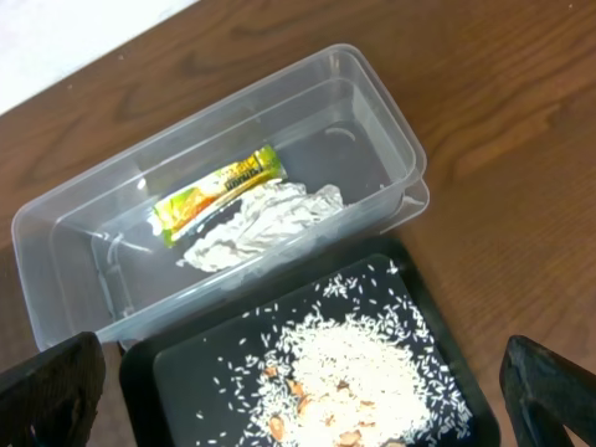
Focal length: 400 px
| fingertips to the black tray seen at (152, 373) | 33.1 centimetres |
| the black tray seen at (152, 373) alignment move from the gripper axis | left 13.7 centimetres, then down 21.5 centimetres |
